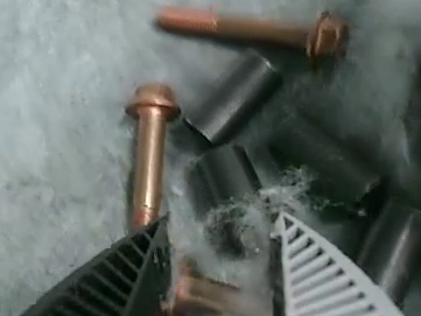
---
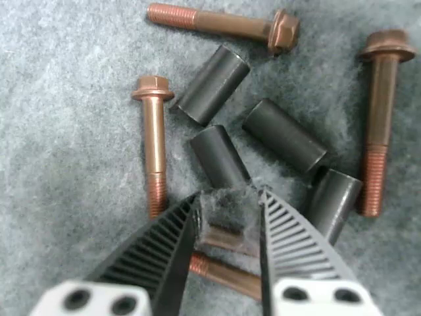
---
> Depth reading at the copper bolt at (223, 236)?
12.0 cm.
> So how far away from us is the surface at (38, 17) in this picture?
17.0 cm.
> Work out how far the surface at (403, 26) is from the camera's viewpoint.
12.5 cm.
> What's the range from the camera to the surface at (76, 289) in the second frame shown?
7.6 cm.
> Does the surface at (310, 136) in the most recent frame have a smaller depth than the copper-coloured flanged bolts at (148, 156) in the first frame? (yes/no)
Yes.
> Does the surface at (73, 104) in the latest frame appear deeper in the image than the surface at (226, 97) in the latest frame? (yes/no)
Yes.
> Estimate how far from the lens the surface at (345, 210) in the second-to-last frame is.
16.0 cm.
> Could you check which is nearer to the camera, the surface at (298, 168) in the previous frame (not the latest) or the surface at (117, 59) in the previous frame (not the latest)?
The surface at (298, 168) in the previous frame (not the latest).
